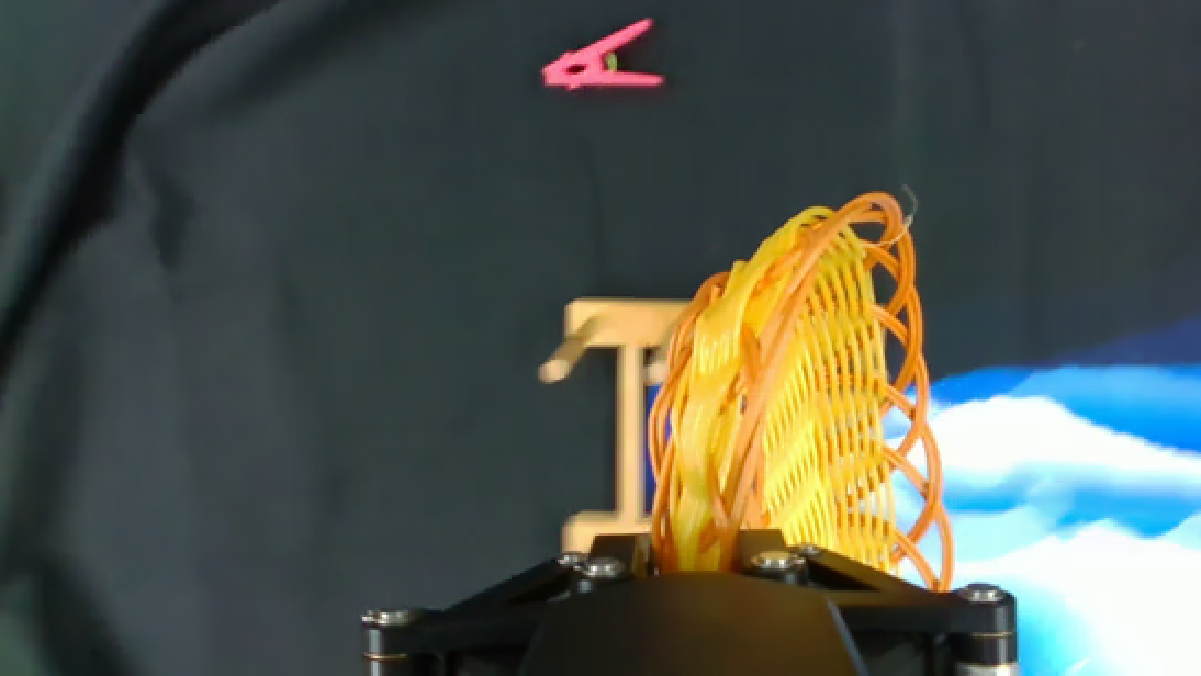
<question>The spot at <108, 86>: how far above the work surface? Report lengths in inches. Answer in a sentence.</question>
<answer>The spot at <108, 86> is 1.0 inches above the work surface.</answer>
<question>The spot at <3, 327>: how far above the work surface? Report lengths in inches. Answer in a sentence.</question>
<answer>Measured up from the work surface, the spot at <3, 327> is at 0.7 inches.</answer>
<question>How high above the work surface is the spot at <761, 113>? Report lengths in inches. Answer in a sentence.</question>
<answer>Relative to the work surface, the height of the spot at <761, 113> is 0.0 inches.</answer>
